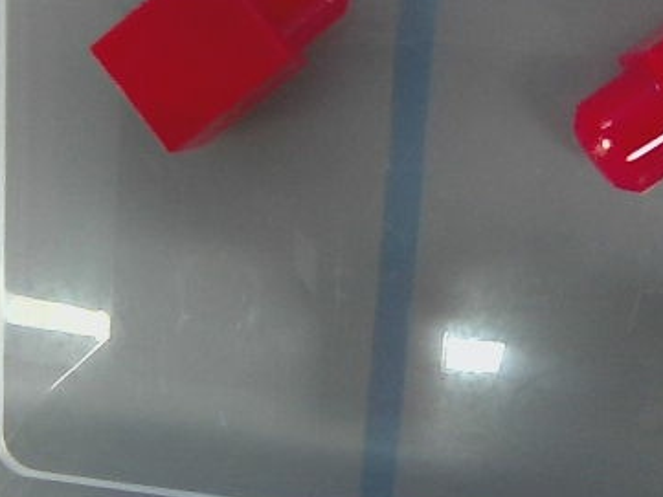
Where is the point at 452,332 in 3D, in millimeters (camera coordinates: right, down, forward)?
(34, 24, 238)

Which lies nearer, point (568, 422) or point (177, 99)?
point (177, 99)

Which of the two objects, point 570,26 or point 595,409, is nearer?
point 570,26

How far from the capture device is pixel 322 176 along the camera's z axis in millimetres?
233

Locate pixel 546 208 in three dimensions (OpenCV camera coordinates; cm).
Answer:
(5.7, -1.1, 22.9)

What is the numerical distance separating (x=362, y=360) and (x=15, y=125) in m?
0.118

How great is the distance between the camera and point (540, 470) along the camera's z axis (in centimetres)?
24.4

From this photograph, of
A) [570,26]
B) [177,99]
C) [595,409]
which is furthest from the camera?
[595,409]

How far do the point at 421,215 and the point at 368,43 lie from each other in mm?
48

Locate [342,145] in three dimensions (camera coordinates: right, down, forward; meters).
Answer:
(0.003, -0.028, 0.231)

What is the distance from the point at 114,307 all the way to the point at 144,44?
8.4 cm

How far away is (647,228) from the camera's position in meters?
0.227

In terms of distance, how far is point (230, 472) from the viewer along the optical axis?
0.254 m

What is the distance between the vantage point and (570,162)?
22.6cm

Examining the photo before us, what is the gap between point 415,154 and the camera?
0.752 ft

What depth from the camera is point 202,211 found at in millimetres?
238

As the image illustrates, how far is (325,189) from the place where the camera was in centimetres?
23.3

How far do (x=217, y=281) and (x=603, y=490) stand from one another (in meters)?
0.125

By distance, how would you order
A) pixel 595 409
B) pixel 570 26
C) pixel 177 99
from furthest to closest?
pixel 595 409 → pixel 570 26 → pixel 177 99

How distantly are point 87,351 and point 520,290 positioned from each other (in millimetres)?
126

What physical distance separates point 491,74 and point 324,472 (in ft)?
0.403

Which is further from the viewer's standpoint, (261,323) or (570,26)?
(261,323)

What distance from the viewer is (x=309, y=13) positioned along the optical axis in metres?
0.199
